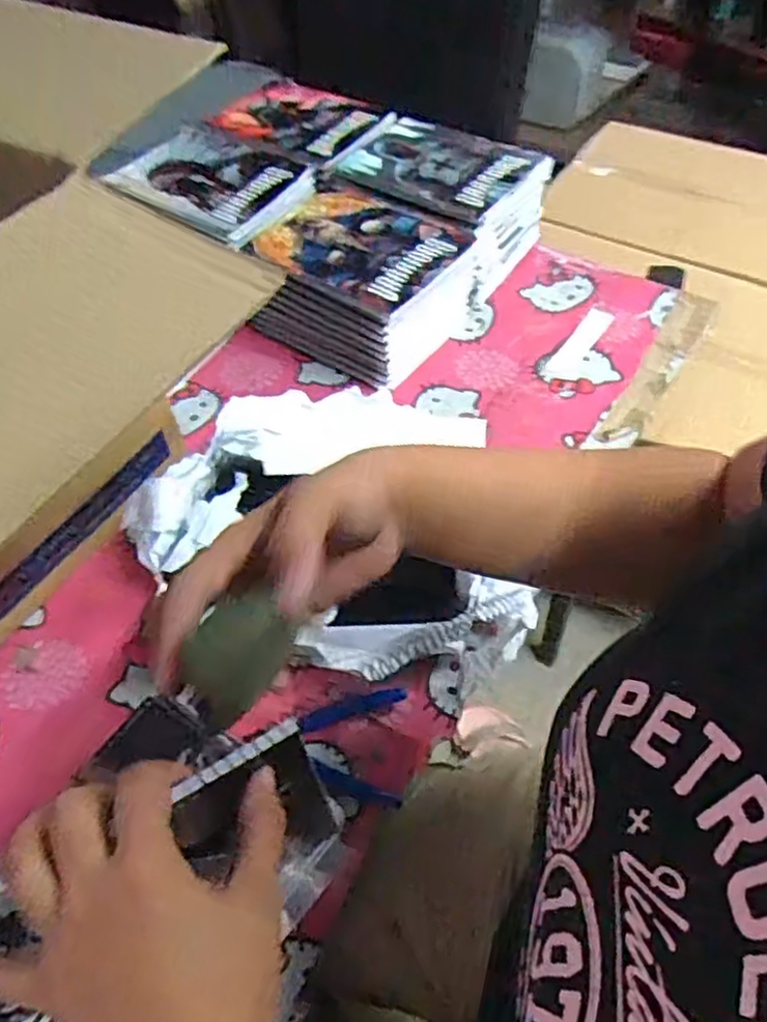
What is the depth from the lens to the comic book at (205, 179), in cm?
82.5
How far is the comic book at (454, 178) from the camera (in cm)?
82.9
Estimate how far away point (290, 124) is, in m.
0.89
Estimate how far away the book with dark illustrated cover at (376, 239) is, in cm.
75.7
